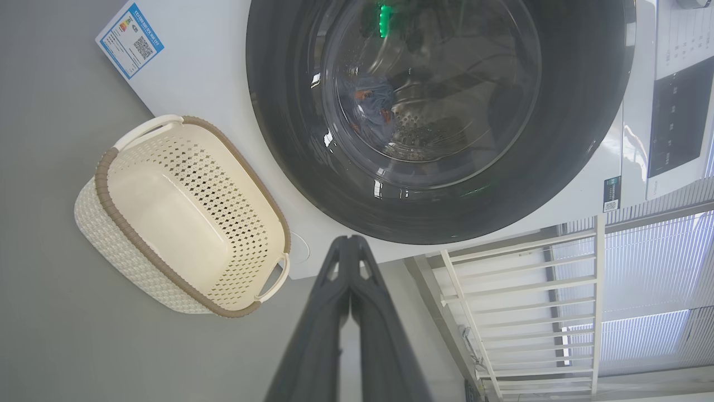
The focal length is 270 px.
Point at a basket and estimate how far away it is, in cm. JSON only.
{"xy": [179, 218], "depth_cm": 48.5}
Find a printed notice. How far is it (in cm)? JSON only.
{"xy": [132, 45], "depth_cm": 40.9}
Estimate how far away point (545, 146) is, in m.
0.352
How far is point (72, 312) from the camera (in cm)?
31.1
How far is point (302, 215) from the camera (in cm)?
53.7
